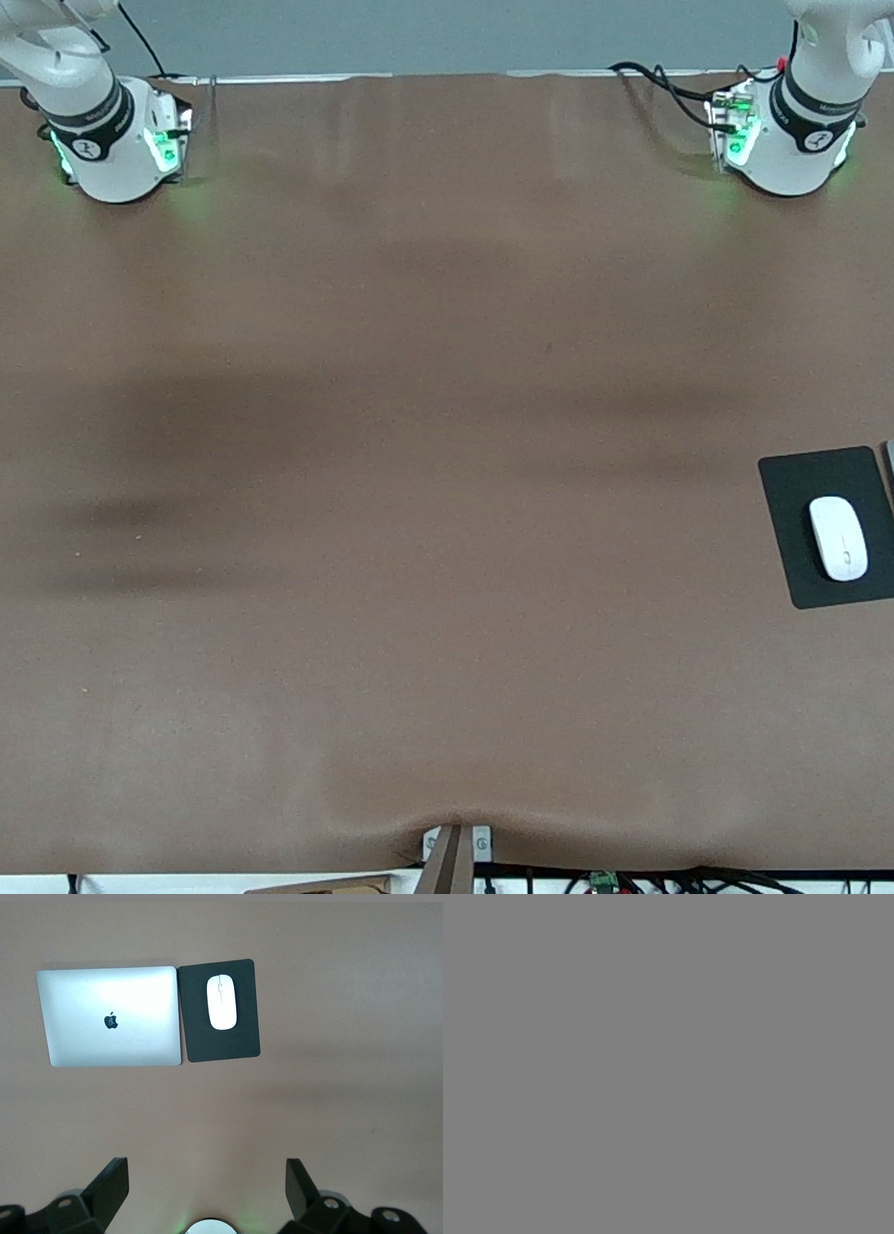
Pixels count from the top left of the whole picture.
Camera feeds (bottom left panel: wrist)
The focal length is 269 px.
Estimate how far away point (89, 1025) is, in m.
0.589
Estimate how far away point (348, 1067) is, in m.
0.600
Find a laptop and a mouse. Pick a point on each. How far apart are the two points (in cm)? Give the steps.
Laptop: at (111, 1016), depth ≈ 58.2 cm
Mouse: at (222, 1002), depth ≈ 56.9 cm
Offset in the image plane ≈ 24.4 cm
Depth offset = 58.2 − 56.9 = 1.3 cm
Distance = √(offset in the image plane² + depth offset²) = √(24.4² + 1.3²) = 24.4 cm
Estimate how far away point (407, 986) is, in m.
0.562
